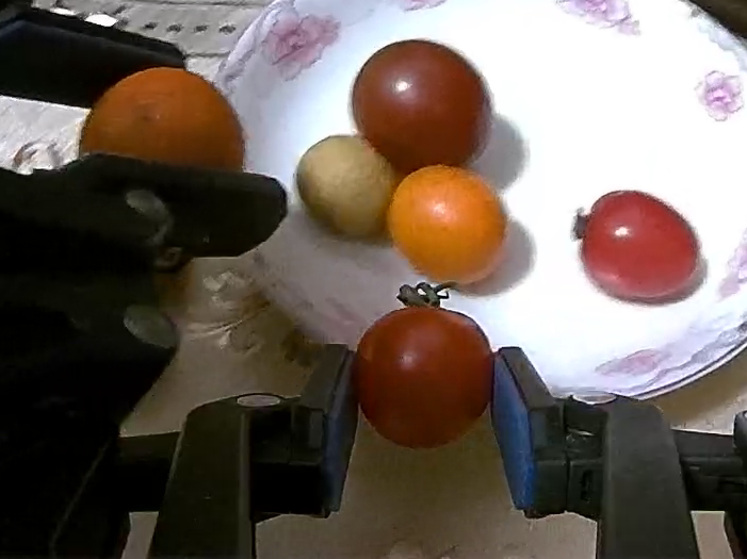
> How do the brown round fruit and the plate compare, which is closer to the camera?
For the brown round fruit versus the plate, closer to the camera is the brown round fruit.
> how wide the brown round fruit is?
The breadth of the brown round fruit is about 2.8 centimeters.
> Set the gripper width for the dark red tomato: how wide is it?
From the image, the width of the dark red tomato is estimated at 3.9 centimeters.
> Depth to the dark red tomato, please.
Relative to the camera, the dark red tomato sits at a depth of 21.8 centimeters.
